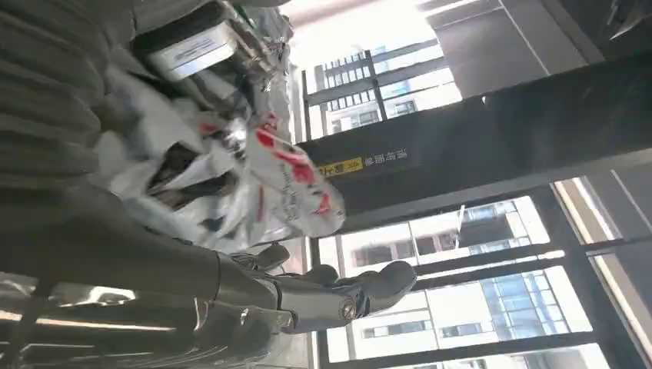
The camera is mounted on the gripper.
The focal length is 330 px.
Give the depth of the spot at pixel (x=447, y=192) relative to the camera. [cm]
38.3
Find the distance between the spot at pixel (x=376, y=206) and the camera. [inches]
15.6
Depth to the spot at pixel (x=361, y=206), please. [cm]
39.9
